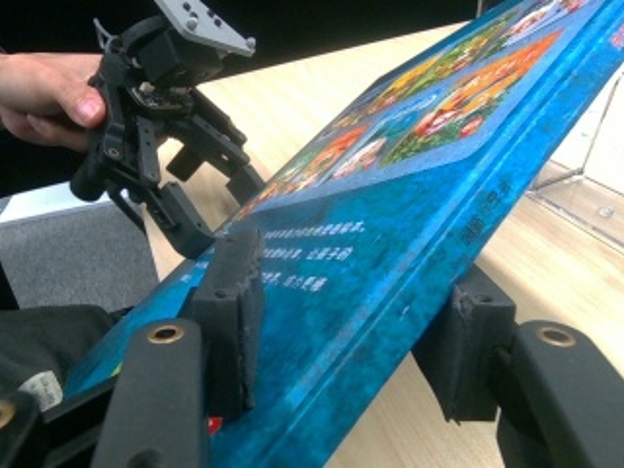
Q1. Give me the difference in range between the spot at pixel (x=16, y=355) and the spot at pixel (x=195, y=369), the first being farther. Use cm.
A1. 24 cm.

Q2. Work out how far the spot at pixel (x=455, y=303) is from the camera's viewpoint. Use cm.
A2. 8 cm.

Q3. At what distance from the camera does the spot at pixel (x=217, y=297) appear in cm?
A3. 7 cm.

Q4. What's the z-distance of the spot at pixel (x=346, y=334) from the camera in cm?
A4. 7 cm.

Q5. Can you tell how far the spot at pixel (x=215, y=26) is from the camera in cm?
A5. 25 cm.

